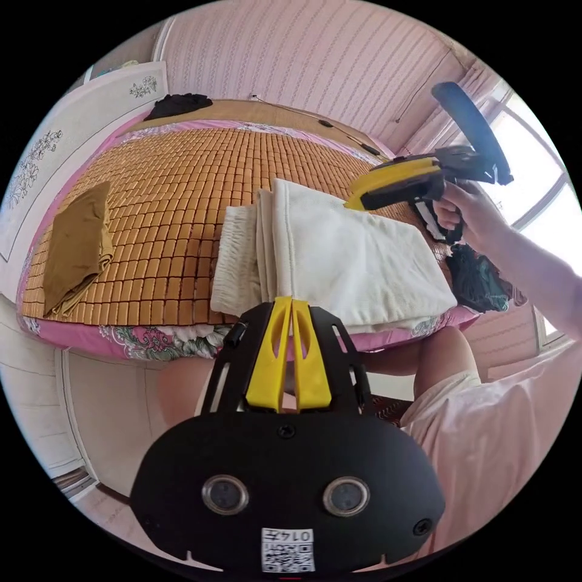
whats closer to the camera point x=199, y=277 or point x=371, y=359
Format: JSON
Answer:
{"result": "point x=199, y=277"}
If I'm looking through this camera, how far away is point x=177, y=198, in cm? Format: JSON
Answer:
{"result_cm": 35.1}
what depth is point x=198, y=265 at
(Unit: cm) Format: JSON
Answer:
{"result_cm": 30.9}
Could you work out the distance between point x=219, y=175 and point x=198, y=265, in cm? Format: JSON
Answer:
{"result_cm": 33.9}
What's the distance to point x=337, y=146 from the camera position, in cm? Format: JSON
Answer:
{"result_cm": 82.5}
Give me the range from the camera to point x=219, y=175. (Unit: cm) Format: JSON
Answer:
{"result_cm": 42.4}
